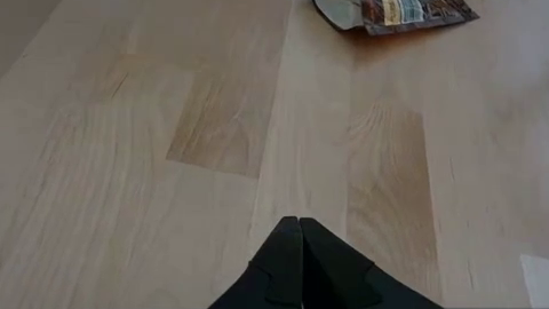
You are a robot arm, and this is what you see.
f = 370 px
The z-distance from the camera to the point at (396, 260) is 16.2 cm.
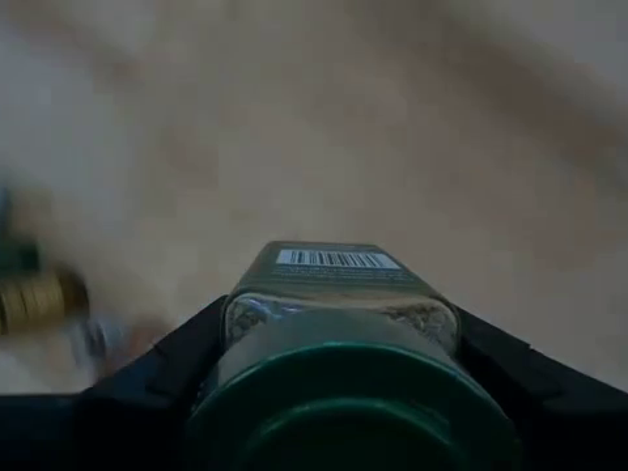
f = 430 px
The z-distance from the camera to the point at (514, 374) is 6.6 cm.
